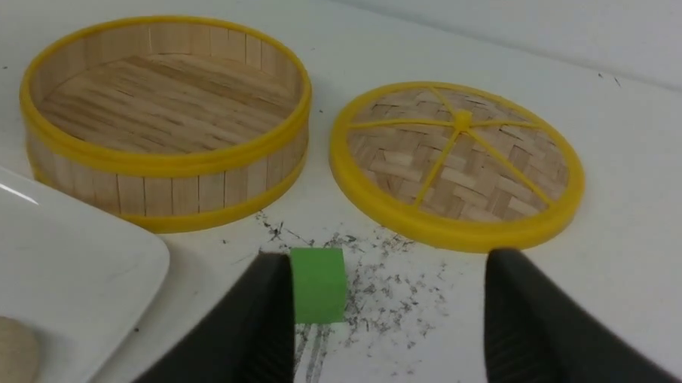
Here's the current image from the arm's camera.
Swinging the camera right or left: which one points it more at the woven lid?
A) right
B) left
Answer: A
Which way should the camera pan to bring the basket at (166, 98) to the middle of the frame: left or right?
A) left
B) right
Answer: A
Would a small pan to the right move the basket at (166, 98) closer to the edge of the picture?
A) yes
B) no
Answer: A
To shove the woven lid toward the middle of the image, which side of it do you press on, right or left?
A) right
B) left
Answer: A
